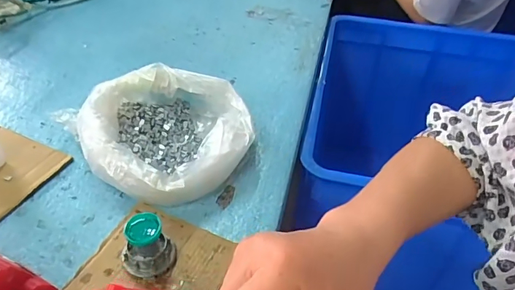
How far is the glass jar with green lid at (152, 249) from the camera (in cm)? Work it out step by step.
Edge pixels: (148, 212), (148, 279)
Real span ≈ 6.0 cm
Span in the image = 279 - 212 = 67 px
Focal length ≈ 420 px
Depth = focal length * real span / span in the image = 420 * 6.0 / 67 = 37.6 cm
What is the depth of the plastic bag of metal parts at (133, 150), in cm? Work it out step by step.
Edge pixels: (75, 130), (254, 130)
Real span ≈ 20.6 cm
Span in the image = 254 - 75 = 179 px
Depth = focal length * real span / span in the image = 420 * 20.6 / 179 = 48.3 cm
